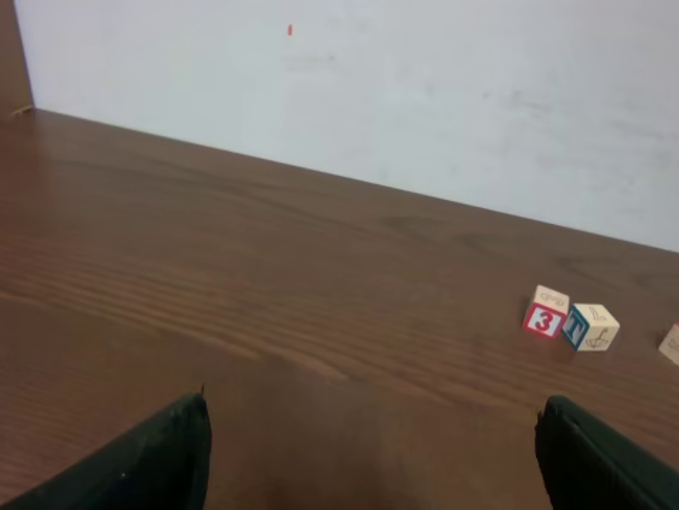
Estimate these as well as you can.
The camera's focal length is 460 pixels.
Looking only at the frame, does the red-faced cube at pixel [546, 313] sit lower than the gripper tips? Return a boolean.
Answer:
False
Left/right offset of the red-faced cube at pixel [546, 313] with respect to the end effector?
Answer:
14.6 cm to the right
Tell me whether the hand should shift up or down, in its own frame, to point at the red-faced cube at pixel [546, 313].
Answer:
Down
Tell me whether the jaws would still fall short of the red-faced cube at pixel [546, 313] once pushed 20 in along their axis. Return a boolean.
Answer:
False
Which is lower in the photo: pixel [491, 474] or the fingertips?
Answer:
Pixel [491, 474]
